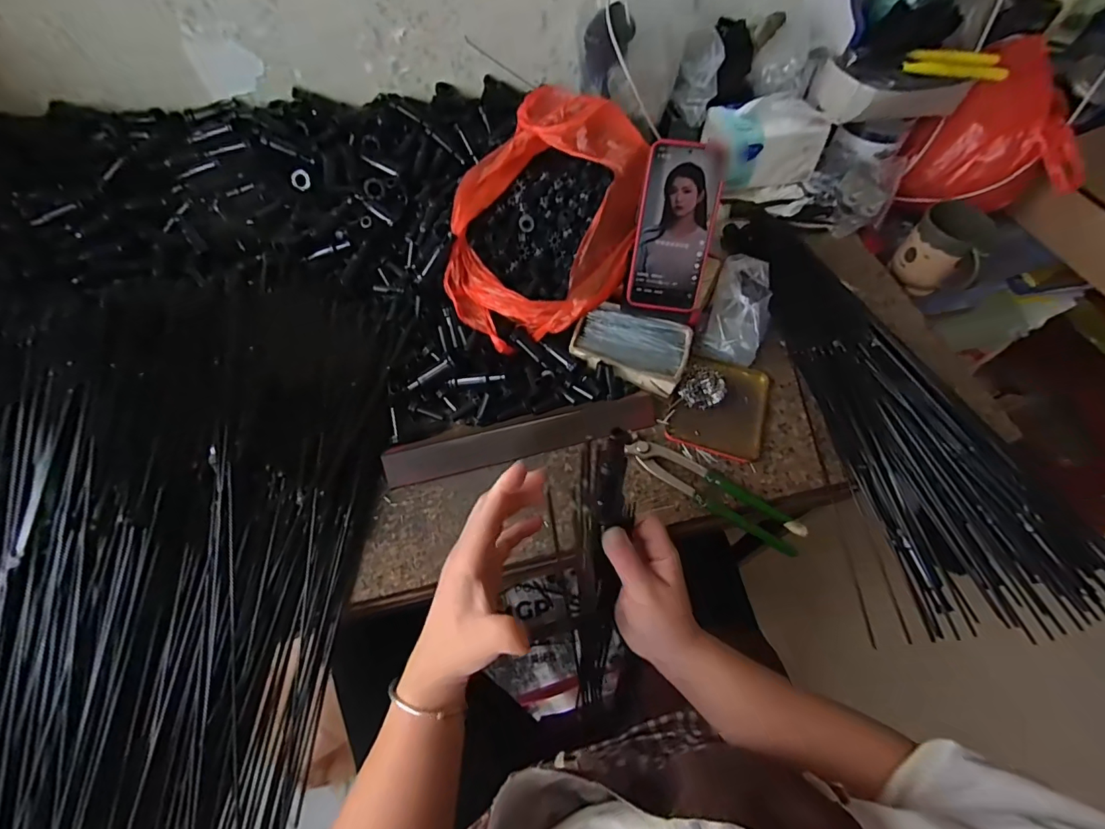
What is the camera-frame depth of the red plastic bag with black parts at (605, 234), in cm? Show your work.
Edges: (542, 85), (542, 337)
True span across the view: about 28.9 cm
Span in pixels = 337 - 85 = 252 px
Focal length: about 490 px
Depth = focal length * true span / span in pixels = 490 * 28.9 / 252 = 56.2 cm
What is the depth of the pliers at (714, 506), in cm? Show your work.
Edges: (625, 448), (796, 551)
True span across the view: about 20.4 cm
Span in pixels = sqrt((796 - 625)^2 + (551 - 448)^2) = 200 px
Depth = focal length * true span / span in pixels = 490 * 20.4 / 200 = 50.0 cm
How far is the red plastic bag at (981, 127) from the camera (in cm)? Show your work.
Edges: (899, 153), (1080, 153)
True span across the view: about 26.1 cm
Span in pixels = 1080 - 899 = 181 px
Depth = focal length * true span / span in pixels = 490 * 26.1 / 181 = 70.7 cm
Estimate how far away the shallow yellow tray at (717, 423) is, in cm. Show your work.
Edges: (665, 424), (762, 445)
True span across the view: about 11.3 cm
Span in pixels = sqrt((762 - 665)^2 + (445 - 424)^2) = 99 px
Depth = focal length * true span / span in pixels = 490 * 11.3 / 99 = 55.9 cm
